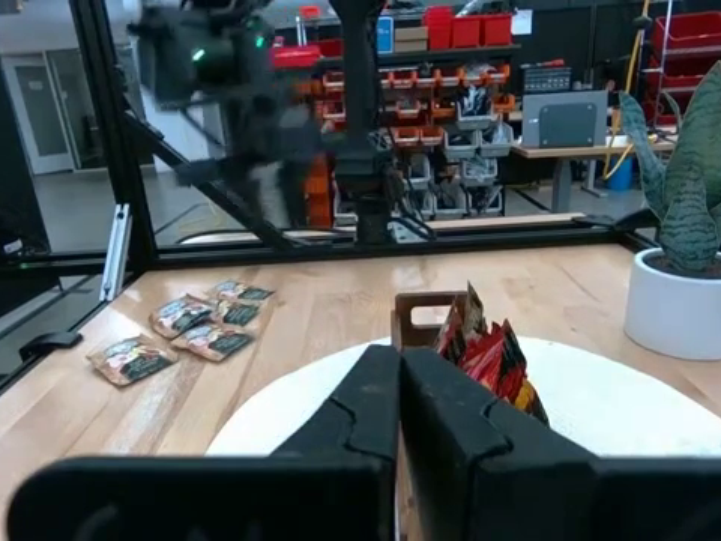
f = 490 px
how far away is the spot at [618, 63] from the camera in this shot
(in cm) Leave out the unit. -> 355.0
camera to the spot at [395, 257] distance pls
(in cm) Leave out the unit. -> 72.8
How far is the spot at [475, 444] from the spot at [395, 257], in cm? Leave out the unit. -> 66.8
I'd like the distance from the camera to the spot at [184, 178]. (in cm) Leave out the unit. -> 45.4
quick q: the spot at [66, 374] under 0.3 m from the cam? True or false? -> False
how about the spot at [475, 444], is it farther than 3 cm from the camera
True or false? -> True
